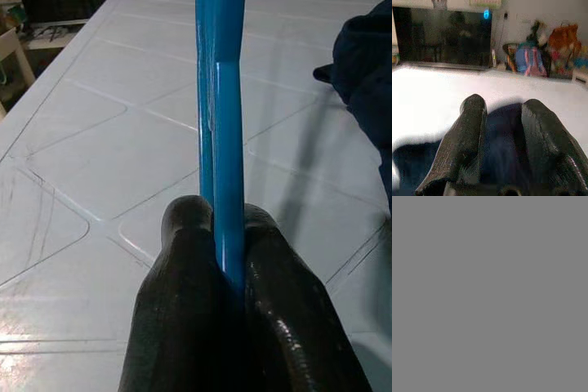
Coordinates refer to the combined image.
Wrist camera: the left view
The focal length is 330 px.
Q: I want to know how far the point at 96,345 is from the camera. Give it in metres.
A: Estimated at 0.135 metres.
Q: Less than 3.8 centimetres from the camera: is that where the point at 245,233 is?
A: no
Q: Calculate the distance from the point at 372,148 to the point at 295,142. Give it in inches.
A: Roughly 2.0 inches in a straight line.
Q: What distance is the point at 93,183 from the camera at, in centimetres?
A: Looks like 21.3 centimetres.
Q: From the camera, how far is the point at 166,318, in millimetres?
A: Looks like 57 millimetres.
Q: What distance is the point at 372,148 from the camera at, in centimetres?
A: Maybe 22.4 centimetres.
